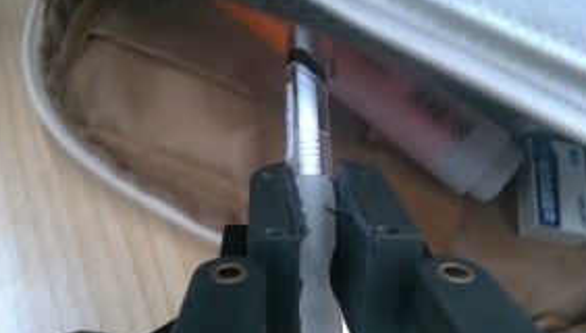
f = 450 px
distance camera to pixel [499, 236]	144 mm
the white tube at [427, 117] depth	139 mm
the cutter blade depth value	not in frame
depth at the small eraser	139 mm
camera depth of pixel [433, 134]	138 mm
